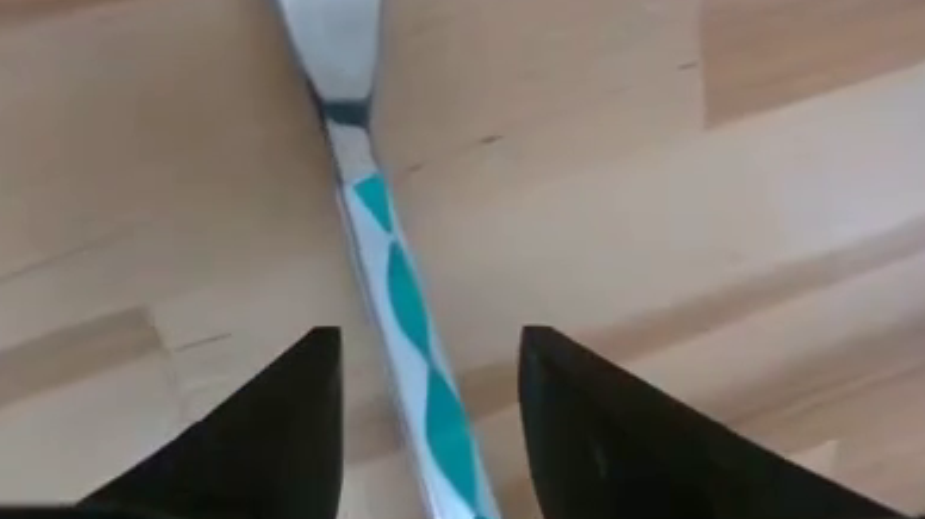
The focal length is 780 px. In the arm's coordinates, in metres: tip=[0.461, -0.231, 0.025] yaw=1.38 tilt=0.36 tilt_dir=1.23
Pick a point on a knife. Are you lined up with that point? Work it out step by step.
Knife: at (401, 303)
Going straight down, the gripper lands at: (399, 312)
Error right in the picture ≈ 0.001 m
Error up in the picture ≈ 0.001 m
Picture right, in the arm's axes = (cos(yaw), sin(yaw)) = (cos(1.38), sin(1.38)) = (0.190, 0.982)
Picture up, in the arm's axes = (-sin(yaw), cos(yaw)) = (-0.982, 0.190)
Move = error right × picture right + error up × picture up = 0.001 × (0.190, 0.982) + 0.001 × (-0.982, 0.190) = (-0.001, 0.001) m
New position = tip + move = (0.461, -0.231) + (-0.001, 0.001) = (0.460, -0.230) m
Length of the move = √((-0.001)² + 0.001²) = 0.001 m
Lined up (within 0.02 m)? 0.001 < 0.02, so yes
